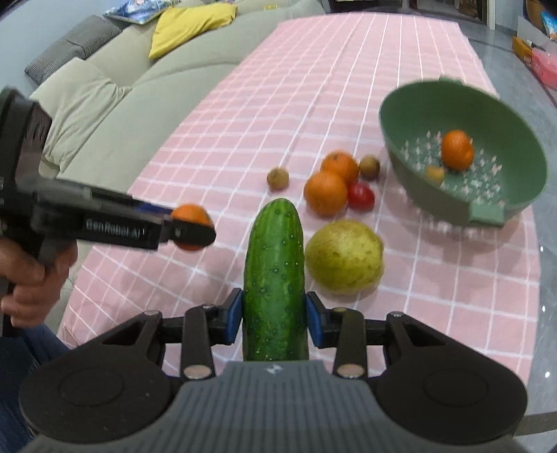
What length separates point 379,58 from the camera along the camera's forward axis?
43.2cm

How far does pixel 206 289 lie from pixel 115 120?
71.3cm

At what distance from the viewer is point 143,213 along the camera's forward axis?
14.2cm

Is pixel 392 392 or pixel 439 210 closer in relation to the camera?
pixel 392 392

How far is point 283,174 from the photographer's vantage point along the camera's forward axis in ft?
1.009

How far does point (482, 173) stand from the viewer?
0.245m

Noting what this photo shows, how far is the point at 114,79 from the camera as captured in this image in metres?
0.864

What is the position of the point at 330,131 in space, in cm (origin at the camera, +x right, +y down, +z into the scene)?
(7.9, -14.9, 35.0)

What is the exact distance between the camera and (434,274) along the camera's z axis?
216mm

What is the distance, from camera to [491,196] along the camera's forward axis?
227mm

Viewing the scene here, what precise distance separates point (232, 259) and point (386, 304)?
171 millimetres

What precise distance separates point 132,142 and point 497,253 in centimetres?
71.3

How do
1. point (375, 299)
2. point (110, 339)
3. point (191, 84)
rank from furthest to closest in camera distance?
point (191, 84)
point (375, 299)
point (110, 339)

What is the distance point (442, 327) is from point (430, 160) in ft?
0.661

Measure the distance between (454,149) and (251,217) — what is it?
0.847ft

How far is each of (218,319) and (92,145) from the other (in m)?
0.816

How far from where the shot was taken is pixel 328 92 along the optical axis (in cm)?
40.3

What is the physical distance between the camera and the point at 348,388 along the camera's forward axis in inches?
1.96

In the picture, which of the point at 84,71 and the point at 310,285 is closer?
the point at 310,285

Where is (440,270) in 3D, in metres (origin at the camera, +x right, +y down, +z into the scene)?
(0.160, 0.035, 0.216)

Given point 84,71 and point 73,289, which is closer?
point 73,289

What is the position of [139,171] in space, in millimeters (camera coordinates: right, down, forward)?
(-276, -128, 470)

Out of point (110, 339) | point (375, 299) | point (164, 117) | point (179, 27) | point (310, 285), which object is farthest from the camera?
point (179, 27)
